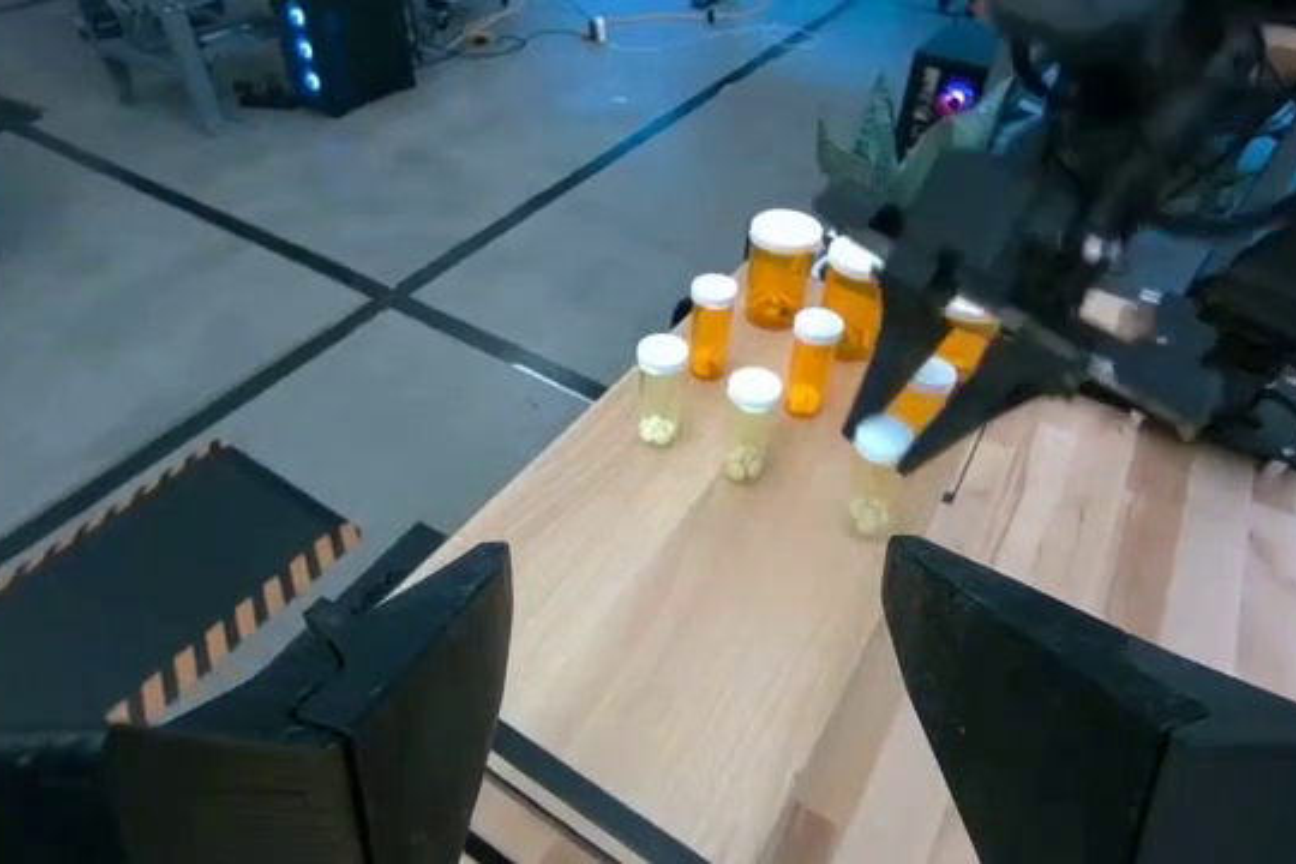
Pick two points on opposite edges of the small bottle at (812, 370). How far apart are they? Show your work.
Actual size ≈ 6.4 cm
Opposite edges: (807, 415), (820, 308)
Apparent size = √((820 - 807)² + (415 - 308)²) = 108 px
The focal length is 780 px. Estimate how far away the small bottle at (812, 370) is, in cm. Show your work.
Distance = focal length × actual size / apparent size = 780 × 6.4 / 108 = 46.2 cm
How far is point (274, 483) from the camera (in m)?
1.725
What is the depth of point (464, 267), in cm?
237.2
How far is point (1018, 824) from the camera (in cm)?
7.7
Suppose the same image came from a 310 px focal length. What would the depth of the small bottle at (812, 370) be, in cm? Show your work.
Distance = focal length × actual size / apparent size = 310 × 6.4 / 108 = 18.4 cm
